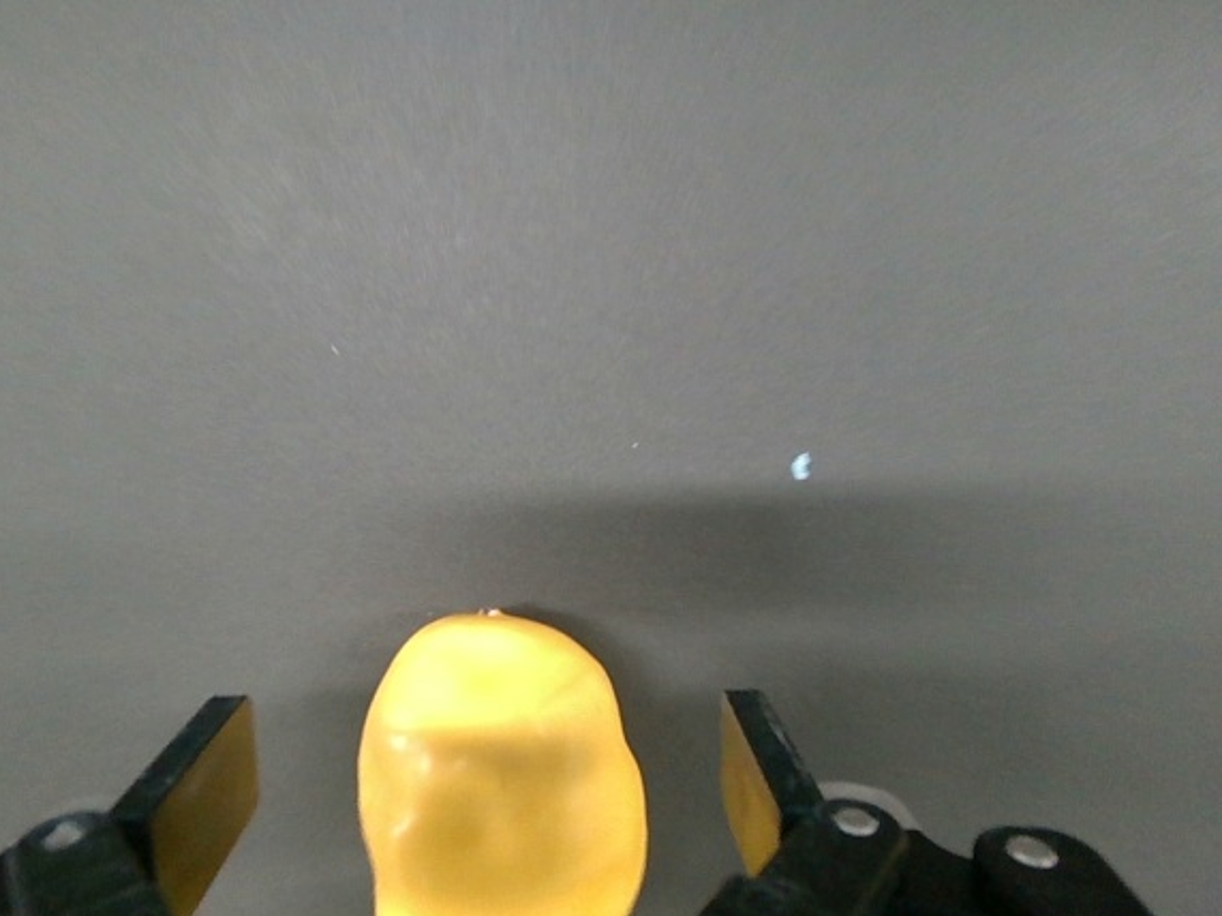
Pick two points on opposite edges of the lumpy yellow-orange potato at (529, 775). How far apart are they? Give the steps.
Real size ≈ 6.3 cm
Edges: (358, 775), (640, 775)
Size in the image = 640 − 358 = 282 px
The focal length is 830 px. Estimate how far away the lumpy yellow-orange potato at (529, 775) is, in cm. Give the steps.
Distance = focal length × real size ÷ size in the image = 830 × 6.3 ÷ 282 = 18.5 cm
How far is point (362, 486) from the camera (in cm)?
21.9
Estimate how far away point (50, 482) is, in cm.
22.2
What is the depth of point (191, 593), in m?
0.223
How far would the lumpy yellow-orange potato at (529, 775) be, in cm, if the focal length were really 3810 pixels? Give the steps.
Distance = focal length × real size ÷ size in the image = 3810 × 6.3 ÷ 282 = 85.1 cm
